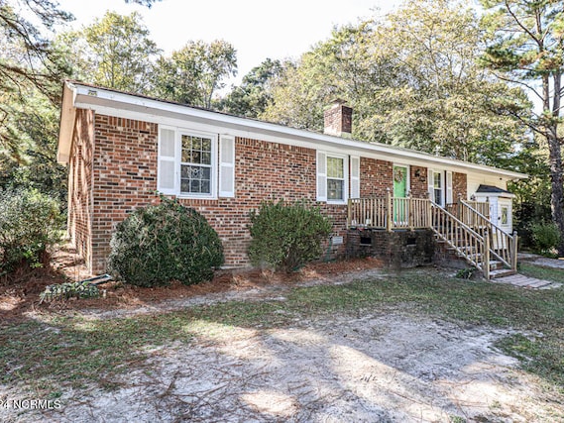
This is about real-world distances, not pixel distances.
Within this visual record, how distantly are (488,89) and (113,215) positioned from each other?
718 inches

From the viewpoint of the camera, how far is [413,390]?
266 centimetres

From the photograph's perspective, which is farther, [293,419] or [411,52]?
[411,52]

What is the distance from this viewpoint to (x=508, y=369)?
123 inches

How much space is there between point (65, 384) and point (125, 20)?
24.6 meters

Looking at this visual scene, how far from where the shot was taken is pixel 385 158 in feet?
36.7

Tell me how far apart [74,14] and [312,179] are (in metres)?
6.77

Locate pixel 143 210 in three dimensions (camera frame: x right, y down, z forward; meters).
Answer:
(-2.37, -0.02, 5.83)

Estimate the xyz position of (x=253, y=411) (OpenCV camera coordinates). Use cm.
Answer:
(-20, 139, 234)

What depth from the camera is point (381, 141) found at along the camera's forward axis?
73.6 feet

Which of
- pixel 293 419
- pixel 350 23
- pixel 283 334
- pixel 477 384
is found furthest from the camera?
pixel 350 23

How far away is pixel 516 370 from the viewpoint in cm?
307

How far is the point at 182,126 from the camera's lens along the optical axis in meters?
7.27

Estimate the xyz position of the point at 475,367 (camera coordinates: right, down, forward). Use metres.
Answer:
(1.82, 1.47, 3.14)

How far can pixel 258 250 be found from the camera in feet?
23.7

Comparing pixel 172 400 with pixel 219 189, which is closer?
pixel 172 400

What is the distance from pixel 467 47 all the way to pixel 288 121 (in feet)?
41.7

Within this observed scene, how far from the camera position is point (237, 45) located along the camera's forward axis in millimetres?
28201

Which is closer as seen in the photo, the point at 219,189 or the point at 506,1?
the point at 219,189

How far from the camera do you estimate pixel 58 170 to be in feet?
61.6

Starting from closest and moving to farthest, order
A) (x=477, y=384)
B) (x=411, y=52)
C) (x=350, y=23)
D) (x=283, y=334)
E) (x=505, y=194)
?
1. (x=477, y=384)
2. (x=283, y=334)
3. (x=505, y=194)
4. (x=411, y=52)
5. (x=350, y=23)

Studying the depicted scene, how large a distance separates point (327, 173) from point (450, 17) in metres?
13.6

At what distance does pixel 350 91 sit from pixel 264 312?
2118cm
